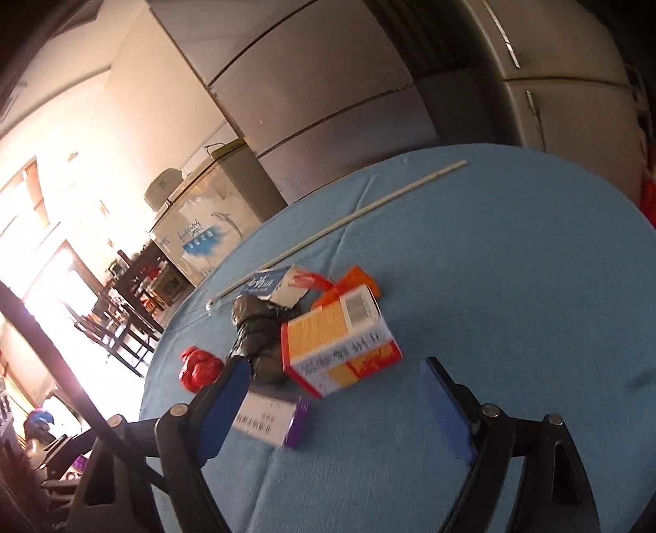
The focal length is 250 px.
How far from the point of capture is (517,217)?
22.1 cm

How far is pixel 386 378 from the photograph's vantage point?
7.22 inches

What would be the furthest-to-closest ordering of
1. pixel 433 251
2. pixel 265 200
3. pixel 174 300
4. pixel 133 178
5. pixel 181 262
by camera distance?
pixel 174 300 > pixel 133 178 > pixel 181 262 > pixel 265 200 > pixel 433 251

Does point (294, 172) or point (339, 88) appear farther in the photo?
point (294, 172)

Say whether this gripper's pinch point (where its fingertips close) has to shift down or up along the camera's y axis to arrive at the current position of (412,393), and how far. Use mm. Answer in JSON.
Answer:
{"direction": "down", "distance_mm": 39}

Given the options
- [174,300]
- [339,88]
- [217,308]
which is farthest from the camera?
[174,300]

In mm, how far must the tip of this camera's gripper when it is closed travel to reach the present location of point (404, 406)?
75

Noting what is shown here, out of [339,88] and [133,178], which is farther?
[133,178]

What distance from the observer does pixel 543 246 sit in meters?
0.18

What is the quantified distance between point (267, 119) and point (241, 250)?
1.385ft

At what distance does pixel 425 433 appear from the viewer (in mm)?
138

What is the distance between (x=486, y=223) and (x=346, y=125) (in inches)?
20.65

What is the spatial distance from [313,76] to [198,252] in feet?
4.05

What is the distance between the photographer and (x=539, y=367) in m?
0.12

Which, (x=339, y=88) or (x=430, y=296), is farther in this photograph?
(x=339, y=88)

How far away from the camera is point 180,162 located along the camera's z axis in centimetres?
167.1

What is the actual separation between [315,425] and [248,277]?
323mm

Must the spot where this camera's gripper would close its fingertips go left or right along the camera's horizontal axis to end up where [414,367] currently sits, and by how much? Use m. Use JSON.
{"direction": "right", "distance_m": 0.062}

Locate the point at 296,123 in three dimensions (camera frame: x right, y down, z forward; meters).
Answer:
(-0.104, -0.482, 0.617)

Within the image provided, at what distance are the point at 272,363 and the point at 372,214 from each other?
0.28m

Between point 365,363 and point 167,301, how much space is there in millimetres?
3542

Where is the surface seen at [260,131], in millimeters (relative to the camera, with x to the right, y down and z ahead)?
(-226, -498, 663)

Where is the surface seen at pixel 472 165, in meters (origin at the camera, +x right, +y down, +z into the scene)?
(0.245, -0.214, 0.350)

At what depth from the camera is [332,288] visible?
0.25 metres

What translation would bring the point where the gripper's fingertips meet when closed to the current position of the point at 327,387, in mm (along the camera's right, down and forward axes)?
(-5, 44, 65)

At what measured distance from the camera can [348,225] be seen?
0.40 meters

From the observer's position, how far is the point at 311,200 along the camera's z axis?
59.8 cm
